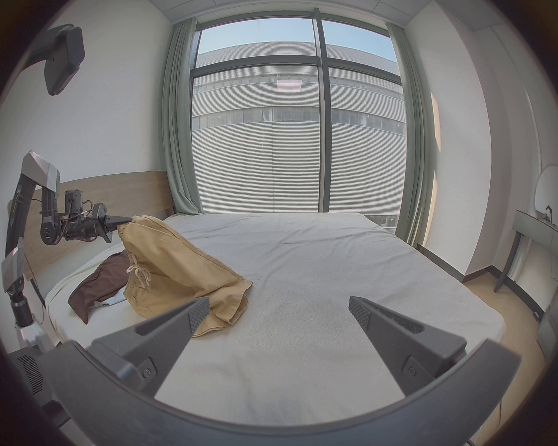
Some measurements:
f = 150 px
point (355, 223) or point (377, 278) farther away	Point (355, 223)
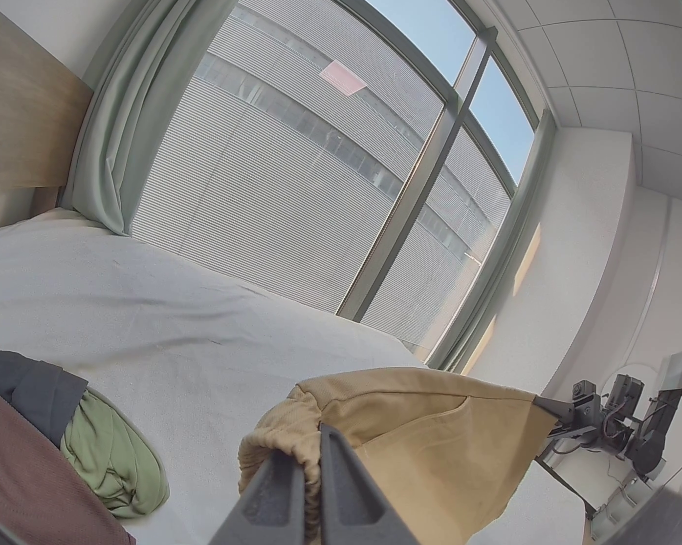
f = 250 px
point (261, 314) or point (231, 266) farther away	Point (231, 266)
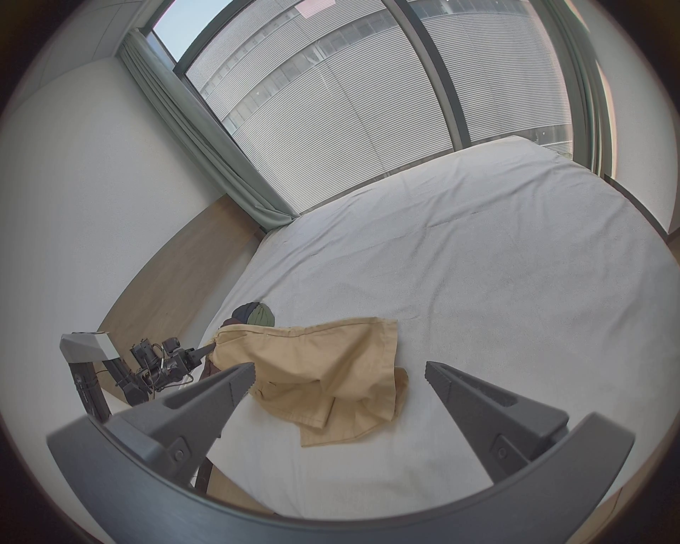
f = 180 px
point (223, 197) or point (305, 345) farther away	Point (223, 197)
